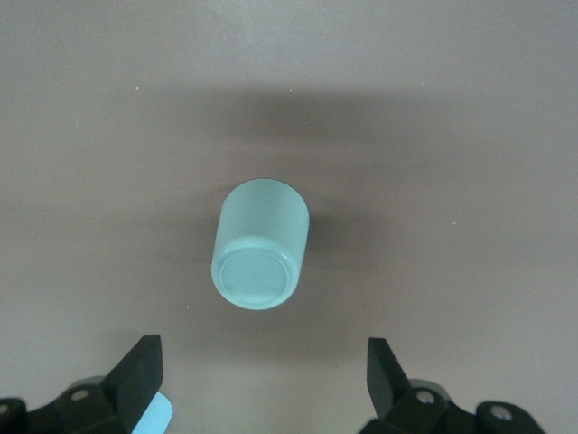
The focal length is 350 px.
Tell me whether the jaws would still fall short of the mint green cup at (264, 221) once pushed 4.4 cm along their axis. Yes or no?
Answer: yes
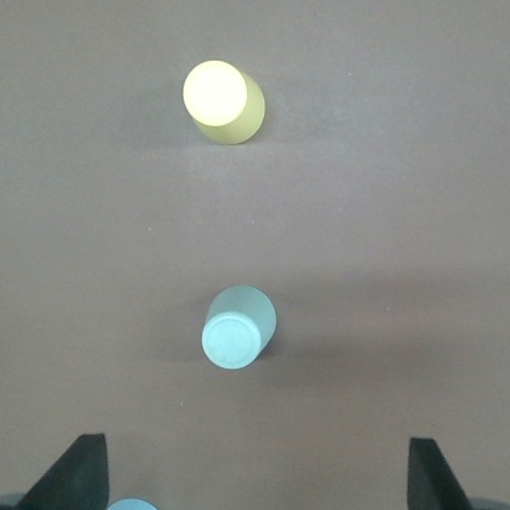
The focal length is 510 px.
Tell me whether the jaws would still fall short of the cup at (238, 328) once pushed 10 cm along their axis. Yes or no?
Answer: yes
